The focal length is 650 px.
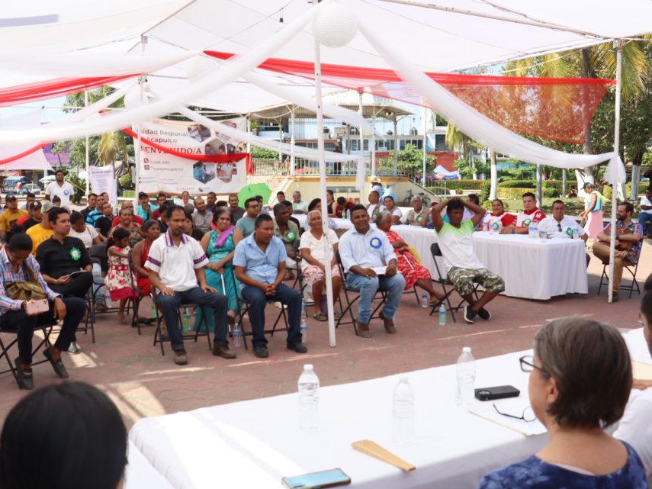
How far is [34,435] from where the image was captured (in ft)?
3.56

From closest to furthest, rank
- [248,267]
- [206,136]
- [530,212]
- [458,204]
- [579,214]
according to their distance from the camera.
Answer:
[248,267] < [458,204] < [530,212] < [206,136] < [579,214]

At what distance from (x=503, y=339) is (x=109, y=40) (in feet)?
20.4

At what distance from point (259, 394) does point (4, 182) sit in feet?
148

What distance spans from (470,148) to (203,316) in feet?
148

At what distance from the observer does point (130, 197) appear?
3784 cm

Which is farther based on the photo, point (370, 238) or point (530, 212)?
point (530, 212)

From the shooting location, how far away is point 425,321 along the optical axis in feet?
25.0

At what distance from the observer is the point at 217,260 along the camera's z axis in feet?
23.4

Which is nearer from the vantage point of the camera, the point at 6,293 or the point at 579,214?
the point at 6,293

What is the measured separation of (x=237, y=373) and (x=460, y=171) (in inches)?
1743

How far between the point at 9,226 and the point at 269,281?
7.14 meters

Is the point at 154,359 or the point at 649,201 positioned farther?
the point at 649,201

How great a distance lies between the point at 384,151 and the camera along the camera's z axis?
57.4m

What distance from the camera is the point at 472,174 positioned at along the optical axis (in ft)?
150

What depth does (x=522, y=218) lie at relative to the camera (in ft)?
31.6

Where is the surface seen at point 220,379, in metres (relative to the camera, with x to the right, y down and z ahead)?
(-0.88, 1.13, 5.50)

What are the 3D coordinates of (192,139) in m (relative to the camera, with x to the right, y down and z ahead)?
(-2.36, -1.85, 11.64)

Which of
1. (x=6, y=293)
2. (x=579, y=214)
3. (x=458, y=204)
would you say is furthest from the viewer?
(x=579, y=214)

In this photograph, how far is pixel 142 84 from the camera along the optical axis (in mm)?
9389

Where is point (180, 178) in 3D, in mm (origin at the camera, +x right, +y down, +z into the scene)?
(-2543, -1148, 11497)

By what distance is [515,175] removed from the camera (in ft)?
146

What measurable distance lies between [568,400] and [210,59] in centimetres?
614
